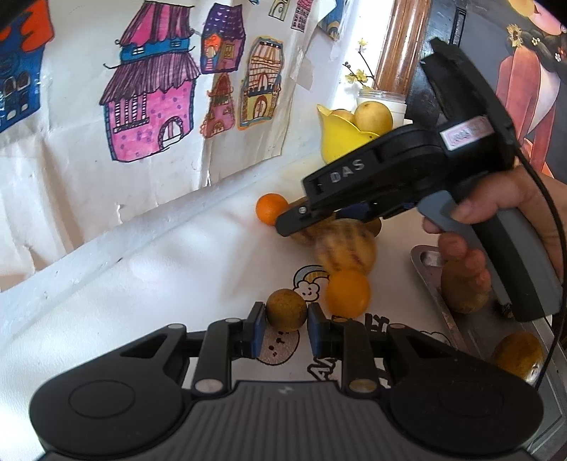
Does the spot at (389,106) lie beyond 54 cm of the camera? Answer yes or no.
No
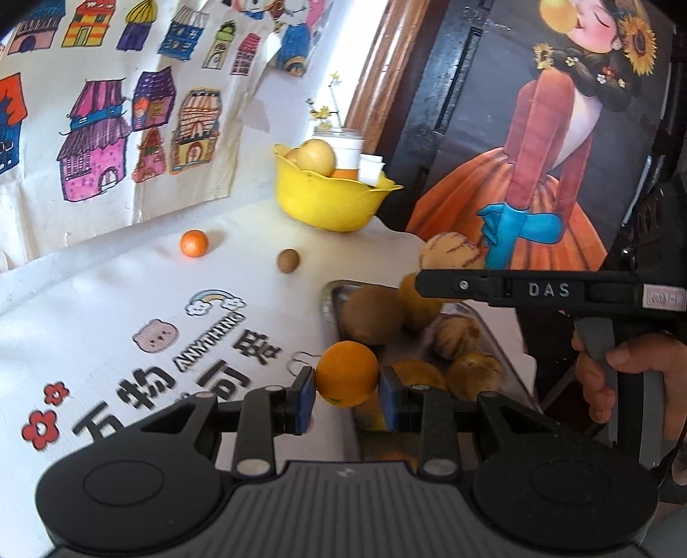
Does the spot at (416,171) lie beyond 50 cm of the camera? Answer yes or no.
Yes
